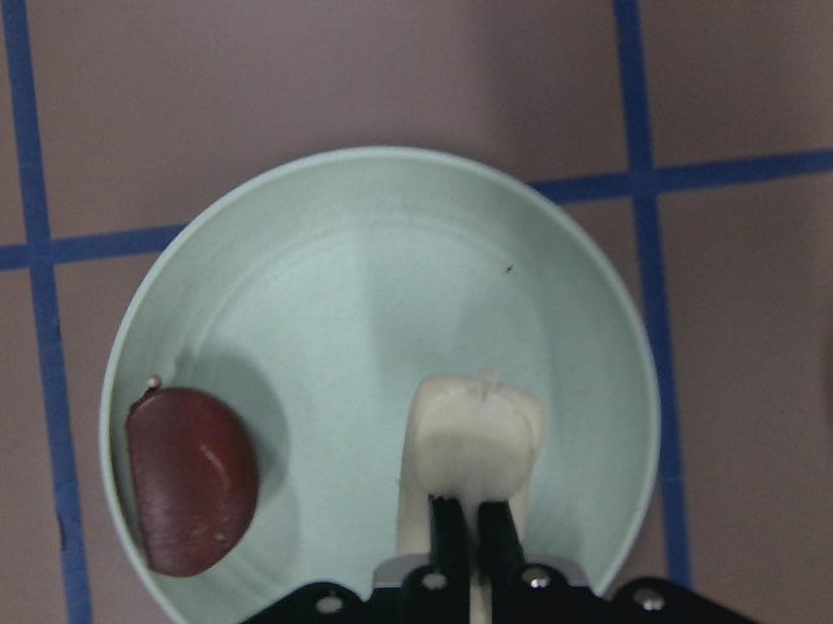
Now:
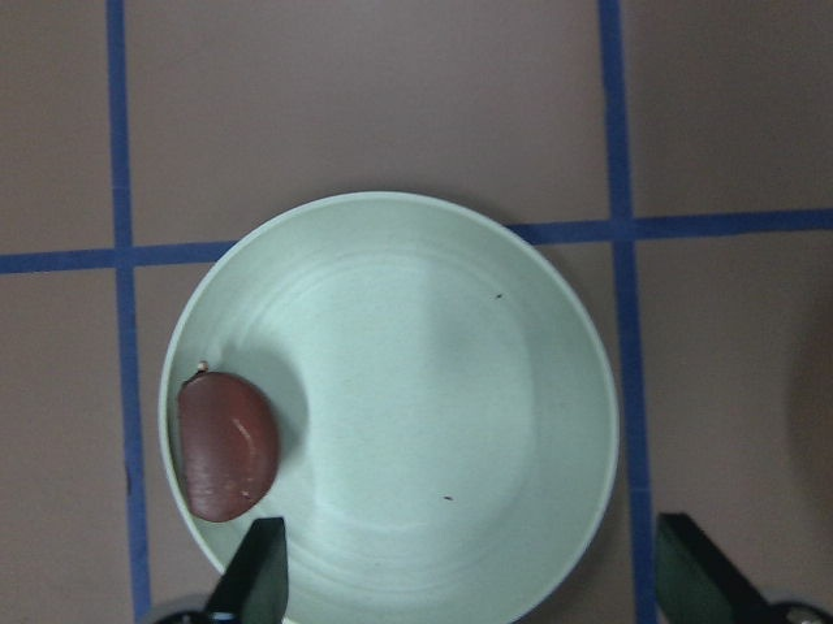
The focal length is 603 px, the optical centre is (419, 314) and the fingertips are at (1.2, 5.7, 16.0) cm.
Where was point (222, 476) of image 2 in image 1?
[189, 519]
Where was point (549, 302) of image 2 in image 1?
[571, 271]
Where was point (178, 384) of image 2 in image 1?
[125, 407]
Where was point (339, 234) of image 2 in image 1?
[315, 206]
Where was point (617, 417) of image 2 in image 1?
[656, 401]
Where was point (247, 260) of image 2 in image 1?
[203, 245]
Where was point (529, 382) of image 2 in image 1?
[547, 368]
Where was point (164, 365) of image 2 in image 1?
[103, 387]
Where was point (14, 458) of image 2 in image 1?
out of view
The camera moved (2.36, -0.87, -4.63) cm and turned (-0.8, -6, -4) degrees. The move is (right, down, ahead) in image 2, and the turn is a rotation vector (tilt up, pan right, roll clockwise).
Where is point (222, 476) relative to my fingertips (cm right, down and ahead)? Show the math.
In image 1: (189, 519)
Lens distortion: small
Without the rotation = (189, 519) rotated by (0.8, 6, 4) degrees = (247, 489)
Disparity in x = 247 - 222 = 25 px
Pixels from centre = 247 - 419 = -172 px
Depth = (focal length · move right - pixels from centre · move ahead) / disparity = (603 · 2.36 - (-172) · (-4.63)) / 25 = (1423.08 - 796.36) / 25 = 626.72 / 25 = 25.1 cm
Right of the camera = (x - centre x) · depth / focal length = (222 - 419) · 25.1 / 603 = -8.2 cm
Down from the camera = (y - centre y) · depth / focal length = (476 - 314) · 25.1 / 603 = 6.7 cm
From the fingertips = (right, down, depth) - fingertips = (-8.2, 6.7, 25.1) - (1.2, 5.7, 16.0) = (-9.4, 1.0, 9.1) cm
Between the fingers? no
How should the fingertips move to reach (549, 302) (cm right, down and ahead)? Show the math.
In image 1: (571, 271)
Lens distortion: small
Without the rotation = (571, 271) rotated by (0.8, 6, 4) degrees = (643, 274)
Disparity in x = 643 - 549 = 94 px
Pixels from centre = 643 - 419 = 224 px
Depth = (focal length · move right - pixels from centre · move ahead) / disparity = (603 · 2.36 - 224 · (-4.63)) / 94 = (1423.08 - (-1037.12)) / 94 = 2460.2 / 94 = 26.2 cm
Right of the camera = (x - centre x) · depth / focal length = (549 - 419) · 26.2 / 603 = 5.6 cm
Down from the camera = (y - centre y) · depth / focal length = (302 - 314) · 26.2 / 603 = -0.5 cm
From the fingertips = (right, down, depth) - fingertips = (5.6, -0.5, 26.2) - (1.2, 5.7, 16.0) = (4.4, -6.2, 10.2) cm
Between the fingers? no
